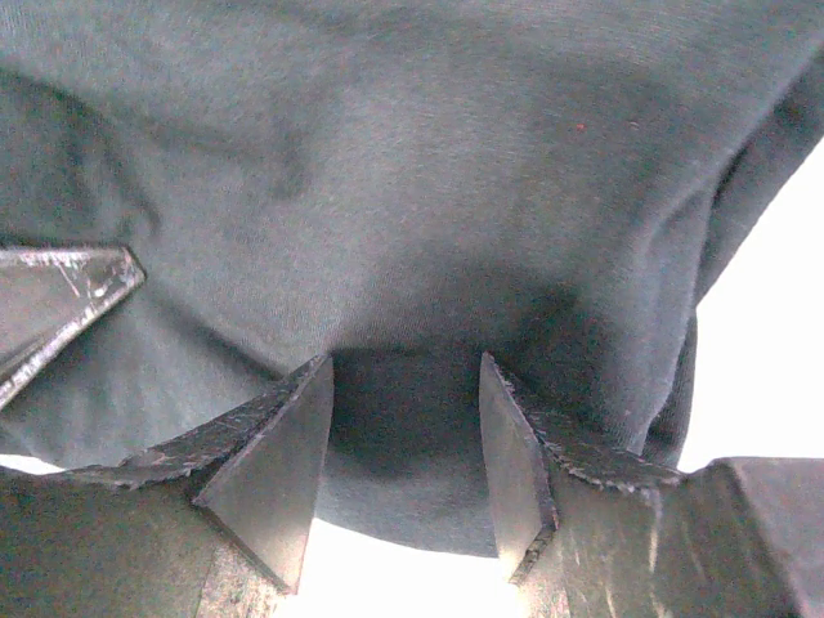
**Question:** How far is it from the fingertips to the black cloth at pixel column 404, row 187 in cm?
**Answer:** 5.5

